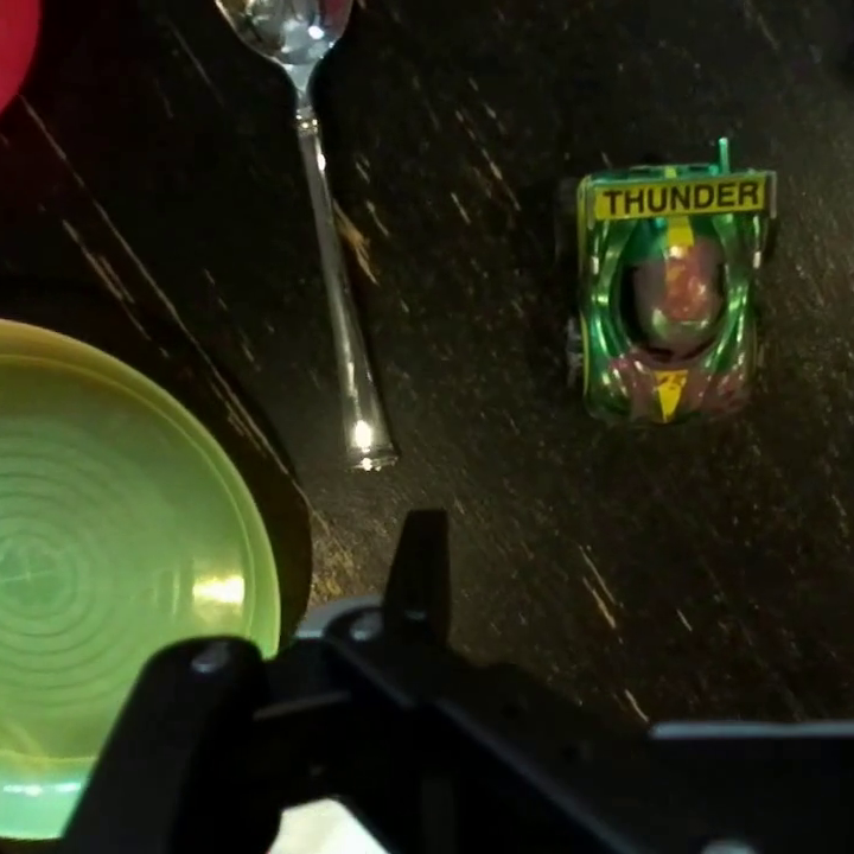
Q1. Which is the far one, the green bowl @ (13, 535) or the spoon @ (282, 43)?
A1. the green bowl

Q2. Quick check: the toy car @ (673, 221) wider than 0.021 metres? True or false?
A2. true

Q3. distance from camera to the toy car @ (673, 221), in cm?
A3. around 23.6 centimetres

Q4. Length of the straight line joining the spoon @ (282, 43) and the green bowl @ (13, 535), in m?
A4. around 0.190 metres

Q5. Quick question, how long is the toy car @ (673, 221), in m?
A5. around 0.075 metres

